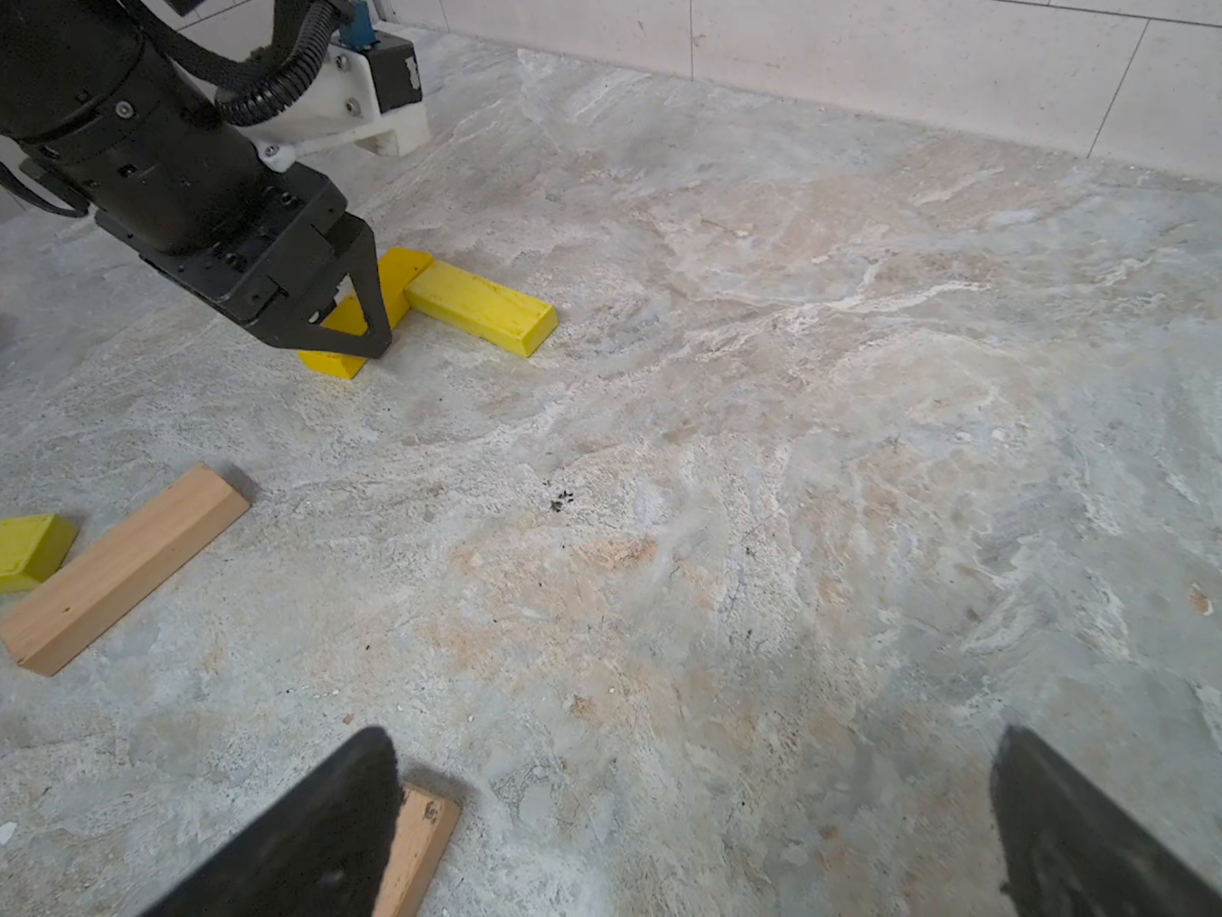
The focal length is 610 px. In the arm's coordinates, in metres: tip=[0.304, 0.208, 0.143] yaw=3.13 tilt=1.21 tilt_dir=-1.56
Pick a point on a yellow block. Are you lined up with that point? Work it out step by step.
Yellow block: pixel (448, 293)
Where the gripper would land if lowered straight down: (713, 882)
Gap right in the image ~ -0.145 m
Gap up in the image ~ 0.256 m
Image right, in the arm's axes = (cos(yaw), sin(yaw)) = (cos(3.13), sin(3.13)) = (-1.000, 0.012)
Image up, in the arm's axes = (-sin(yaw), cos(yaw)) = (-0.012, -1.000)
Move = gap right * image right + gap up * image up = -0.145 * (-1.000, 0.012) + 0.256 * (-0.012, -1.000) = (0.142, -0.258) m
New position = tip + move = (0.304, 0.208) + (0.142, -0.258) = (0.446, -0.050) m
Length of the move = sqrt(0.142**2 + (-0.258)**2) = 0.294 m
Lined up (within 0.02 m)? 0.294 >= 0.02, so no
